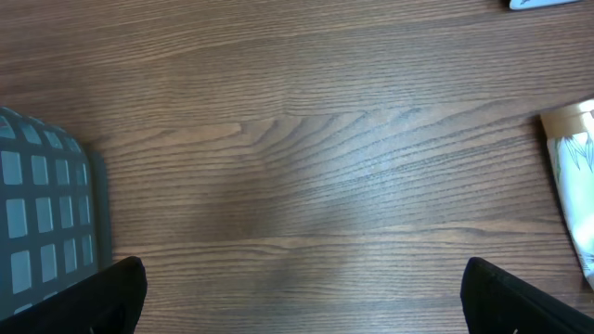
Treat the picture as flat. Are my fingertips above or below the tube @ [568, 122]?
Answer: below
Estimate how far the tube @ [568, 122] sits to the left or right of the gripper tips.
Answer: right 24.9 centimeters
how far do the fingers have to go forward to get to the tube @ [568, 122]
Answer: 19.5 centimeters
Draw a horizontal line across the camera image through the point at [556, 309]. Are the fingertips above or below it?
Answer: above
